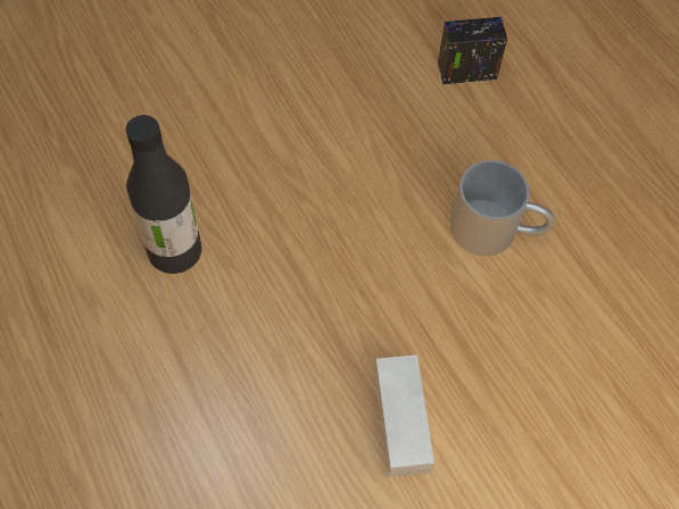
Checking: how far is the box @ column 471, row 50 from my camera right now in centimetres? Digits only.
113.6
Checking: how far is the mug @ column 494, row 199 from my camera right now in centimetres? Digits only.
109.8
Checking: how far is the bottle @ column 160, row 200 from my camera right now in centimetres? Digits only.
92.7
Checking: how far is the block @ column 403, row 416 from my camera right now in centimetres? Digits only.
94.9
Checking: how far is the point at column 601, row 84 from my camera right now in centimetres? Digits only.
119.5
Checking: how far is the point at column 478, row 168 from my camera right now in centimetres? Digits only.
104.2
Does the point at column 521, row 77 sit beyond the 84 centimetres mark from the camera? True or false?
true
